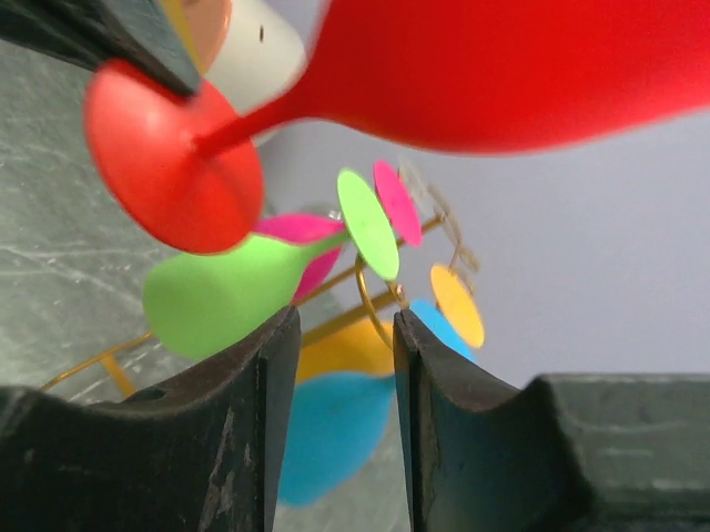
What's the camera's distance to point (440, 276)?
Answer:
about 14.4 inches
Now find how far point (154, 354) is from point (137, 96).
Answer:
about 16.7 inches
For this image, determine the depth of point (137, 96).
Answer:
about 5.5 inches
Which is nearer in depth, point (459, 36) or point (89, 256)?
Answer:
point (459, 36)
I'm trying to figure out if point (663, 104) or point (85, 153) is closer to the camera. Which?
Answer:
point (663, 104)
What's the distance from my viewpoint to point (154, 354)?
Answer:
about 19.6 inches
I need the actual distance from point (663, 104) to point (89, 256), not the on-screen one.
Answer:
about 21.7 inches
